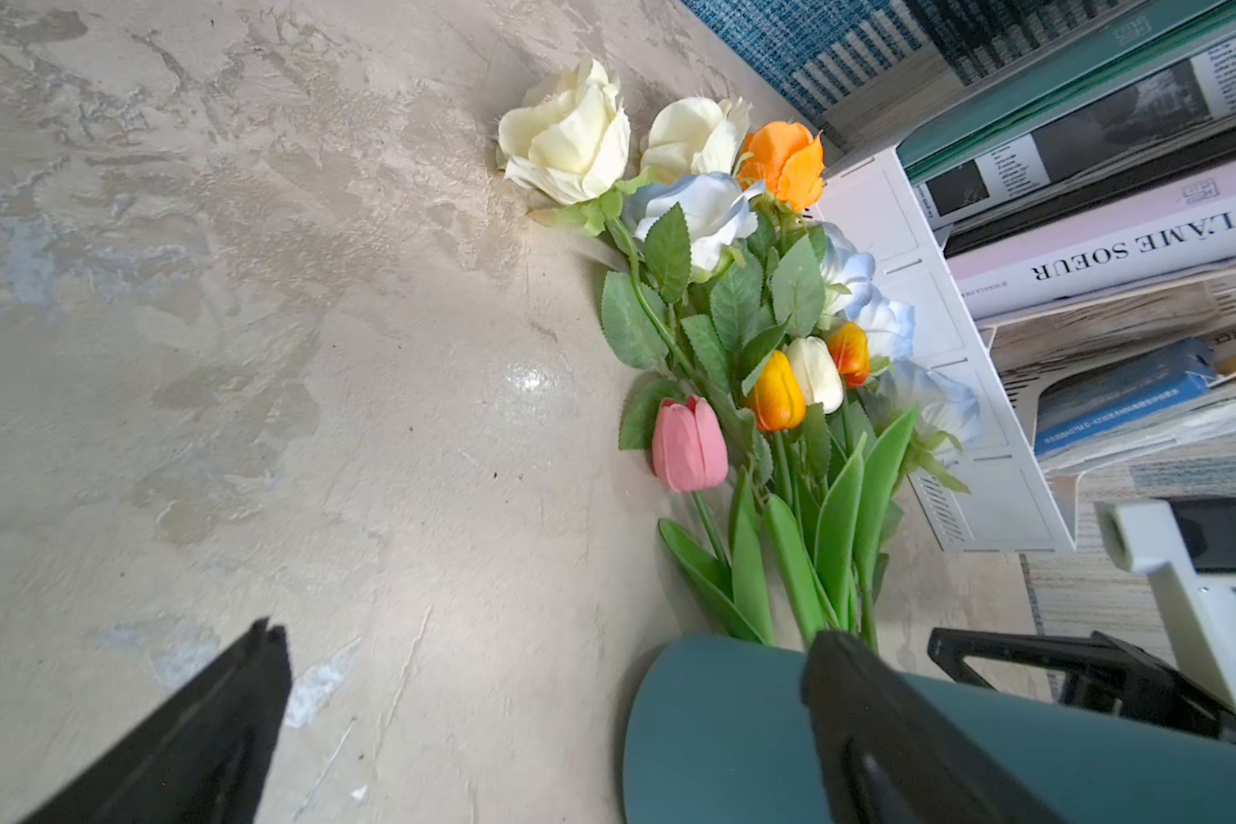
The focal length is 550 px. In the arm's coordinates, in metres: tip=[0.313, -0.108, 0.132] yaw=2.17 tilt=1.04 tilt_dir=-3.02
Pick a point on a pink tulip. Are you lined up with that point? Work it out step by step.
Pink tulip: at (690, 447)
Going straight down, the gripper lands at: (335, 630)
Gap right in the image ≈ 0.150 m
Gap up in the image ≈ 0.072 m
Image right, in the arm's axes = (cos(yaw), sin(yaw)) = (cos(2.17), sin(2.17)) = (-0.564, 0.826)
Image up, in the arm's axes = (-sin(yaw), cos(yaw)) = (-0.826, -0.564)
Move = gap right × image right + gap up × image up = 0.150 × (-0.564, 0.826) + 0.072 × (-0.826, -0.564) = (-0.144, 0.083) m
New position = tip + move = (0.313, -0.108) + (-0.144, 0.083) = (0.169, -0.025) m
Length of the move = √((-0.144)² + 0.083²) = 0.166 m
Lined up (within 0.02 m)? 0.166 ≥ 0.02, so no
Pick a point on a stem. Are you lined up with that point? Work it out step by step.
Stem: at (702, 508)
Going straight down, the gripper lands at: (335, 630)
Gap right in the image ≈ 0.184 m
Gap up in the image ≈ 0.049 m
Image right, in the arm's axes = (cos(yaw), sin(yaw)) = (cos(2.17), sin(2.17)) = (-0.564, 0.826)
Image up, in the arm's axes = (-sin(yaw), cos(yaw)) = (-0.826, -0.564)
Move = gap right × image right + gap up × image up = 0.184 × (-0.564, 0.826) + 0.049 × (-0.826, -0.564) = (-0.144, 0.124) m
New position = tip + move = (0.313, -0.108) + (-0.144, 0.124) = (0.169, 0.016) m
Length of the move = √((-0.144)² + 0.124²) = 0.190 m
Lined up (within 0.02 m)? 0.190 ≥ 0.02, so no
